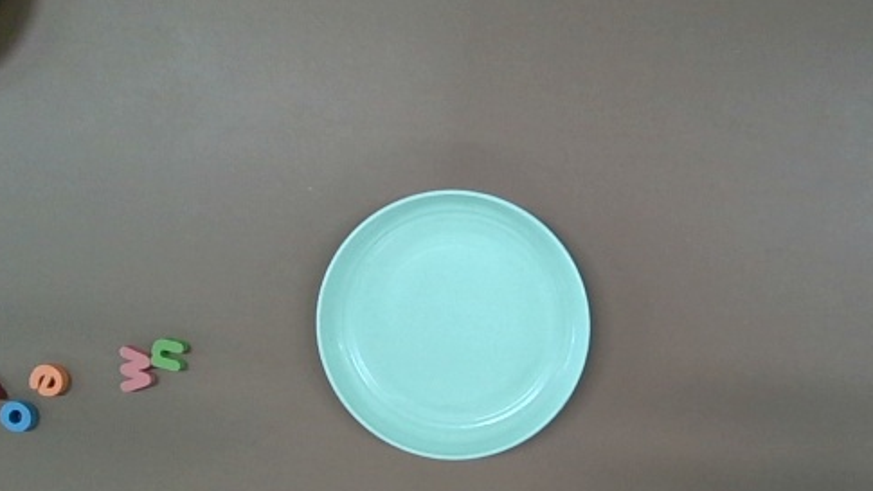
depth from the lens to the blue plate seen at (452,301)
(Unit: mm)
523 millimeters
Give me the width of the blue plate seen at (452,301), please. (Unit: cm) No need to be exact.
20 centimeters
